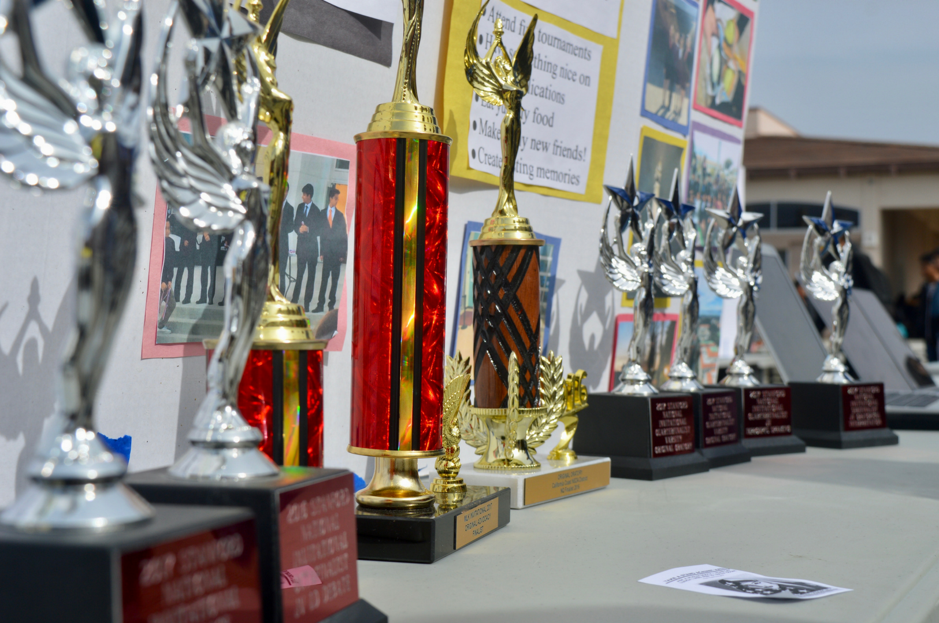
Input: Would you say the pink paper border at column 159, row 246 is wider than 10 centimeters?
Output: Yes.
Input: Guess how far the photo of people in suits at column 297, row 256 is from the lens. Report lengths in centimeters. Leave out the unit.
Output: 95.8
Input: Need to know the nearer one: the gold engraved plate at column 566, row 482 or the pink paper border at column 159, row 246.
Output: pink paper border
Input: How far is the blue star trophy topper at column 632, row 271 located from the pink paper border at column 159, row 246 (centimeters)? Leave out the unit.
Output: 44.7
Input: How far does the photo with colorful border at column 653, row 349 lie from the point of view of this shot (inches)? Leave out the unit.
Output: 55.4
